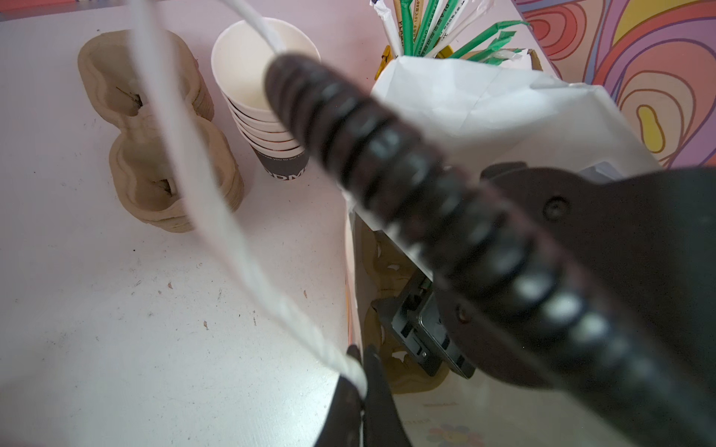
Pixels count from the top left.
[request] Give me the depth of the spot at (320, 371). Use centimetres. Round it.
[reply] 32 centimetres.
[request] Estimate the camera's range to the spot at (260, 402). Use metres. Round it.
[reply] 0.30 metres.
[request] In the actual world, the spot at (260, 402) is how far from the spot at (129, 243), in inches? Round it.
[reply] I get 10 inches.
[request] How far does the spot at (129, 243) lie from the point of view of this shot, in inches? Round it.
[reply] 12 inches or so.
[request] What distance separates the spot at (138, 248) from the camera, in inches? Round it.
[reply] Roughly 12 inches from the viewpoint.
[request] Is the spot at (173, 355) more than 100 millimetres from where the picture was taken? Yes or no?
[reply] yes
